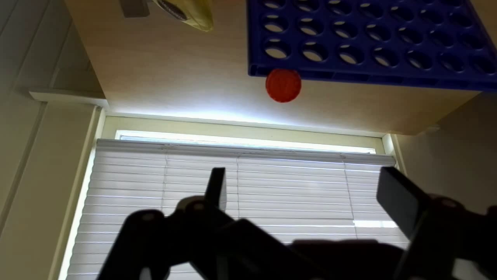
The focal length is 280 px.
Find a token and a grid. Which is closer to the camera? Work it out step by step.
Token: at (283, 85), depth ≈ 24.3 cm
Grid: at (364, 42), depth ≈ 27.2 cm
Depths: 24.3 < 27.2
Closer to the camera: token
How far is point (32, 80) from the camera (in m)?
0.762
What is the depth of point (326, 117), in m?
0.807
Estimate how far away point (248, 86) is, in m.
0.671
